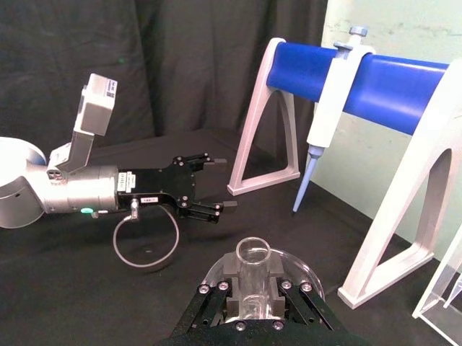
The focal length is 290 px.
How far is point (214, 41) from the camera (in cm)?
73.5
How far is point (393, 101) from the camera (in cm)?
29.5
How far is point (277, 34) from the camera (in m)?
0.761
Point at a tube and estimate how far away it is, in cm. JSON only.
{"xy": [253, 250], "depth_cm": 15.0}
